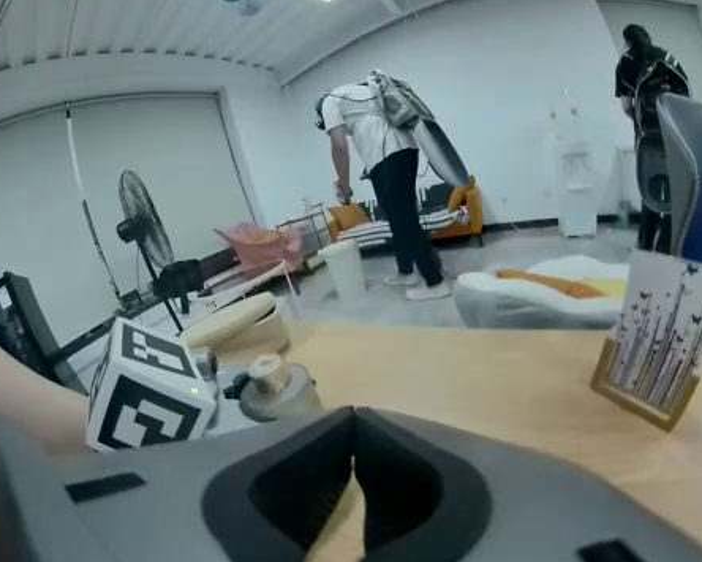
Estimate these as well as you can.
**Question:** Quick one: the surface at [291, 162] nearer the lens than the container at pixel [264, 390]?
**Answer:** no

